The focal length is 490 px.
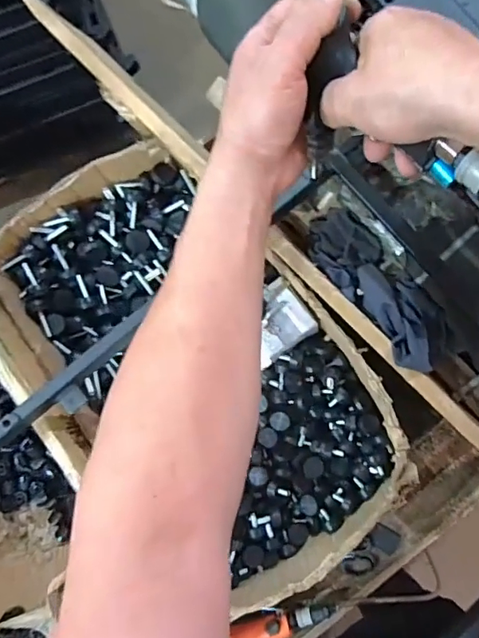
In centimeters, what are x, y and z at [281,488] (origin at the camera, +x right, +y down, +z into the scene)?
(6.2, 23.5, 65.9)

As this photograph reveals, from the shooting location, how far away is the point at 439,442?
0.73 metres

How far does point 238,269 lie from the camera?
0.34 meters

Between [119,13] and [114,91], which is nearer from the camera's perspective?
[114,91]

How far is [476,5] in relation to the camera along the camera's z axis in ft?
1.35

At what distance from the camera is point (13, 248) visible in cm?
72.0

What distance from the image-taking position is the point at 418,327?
1.814 ft

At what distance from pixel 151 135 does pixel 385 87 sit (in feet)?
1.51

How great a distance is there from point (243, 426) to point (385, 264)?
14.31 inches

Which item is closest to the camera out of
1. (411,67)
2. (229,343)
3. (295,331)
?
(411,67)

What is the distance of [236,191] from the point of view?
1.108ft

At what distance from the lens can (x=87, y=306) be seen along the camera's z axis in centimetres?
73.2

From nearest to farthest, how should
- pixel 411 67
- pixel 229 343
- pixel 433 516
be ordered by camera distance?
pixel 411 67 < pixel 229 343 < pixel 433 516

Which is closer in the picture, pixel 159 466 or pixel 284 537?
pixel 159 466

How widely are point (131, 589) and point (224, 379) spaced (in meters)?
0.12

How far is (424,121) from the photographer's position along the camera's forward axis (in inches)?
10.88

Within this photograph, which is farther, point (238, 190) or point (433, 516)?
point (433, 516)

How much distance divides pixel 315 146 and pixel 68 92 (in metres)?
1.17

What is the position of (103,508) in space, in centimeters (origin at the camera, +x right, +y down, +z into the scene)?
(-7.2, 10.5, 27.9)

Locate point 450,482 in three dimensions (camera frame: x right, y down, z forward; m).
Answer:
(0.340, 0.263, 0.723)

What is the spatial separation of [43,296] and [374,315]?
467mm

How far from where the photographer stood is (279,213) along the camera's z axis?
58.0cm

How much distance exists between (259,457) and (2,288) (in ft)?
1.35
